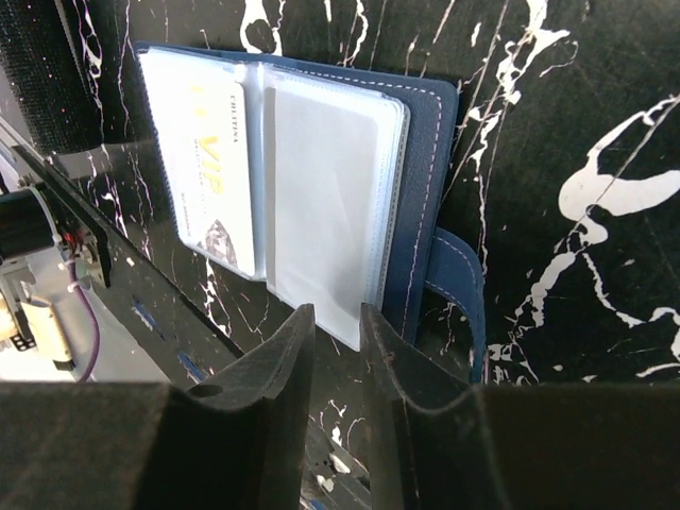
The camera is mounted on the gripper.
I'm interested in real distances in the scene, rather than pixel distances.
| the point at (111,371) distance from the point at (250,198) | 51cm |
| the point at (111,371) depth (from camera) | 56cm |
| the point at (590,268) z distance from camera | 11cm |
